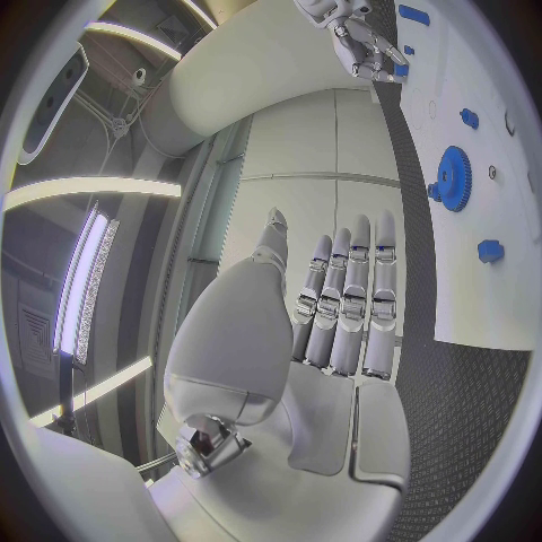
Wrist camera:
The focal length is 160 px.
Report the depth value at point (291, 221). 43.8 in
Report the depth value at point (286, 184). 46.7 in
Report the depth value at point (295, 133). 48.1 in
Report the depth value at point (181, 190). 61.6 in
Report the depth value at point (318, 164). 42.5 in
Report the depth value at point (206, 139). 63.3 in
